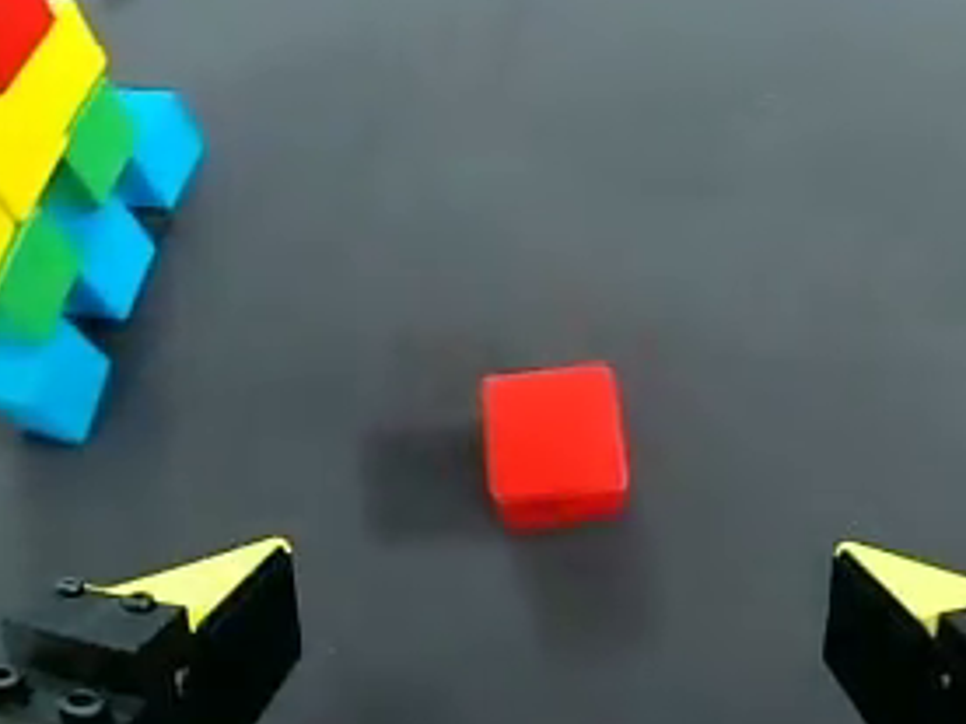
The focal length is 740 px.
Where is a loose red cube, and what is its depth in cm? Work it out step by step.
Location: (558, 438)
Edge pixels: (484, 456), (624, 441)
Apparent size = √((624 - 484)² + (456 - 441)²) = 141 px
Physical size ≈ 3.1 cm
Depth = focal length · physical size / apparent size = 740 · 3.1 / 141 = 16.3 cm
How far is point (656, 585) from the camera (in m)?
0.173
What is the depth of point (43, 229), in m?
0.169
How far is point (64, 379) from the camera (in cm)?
18.2
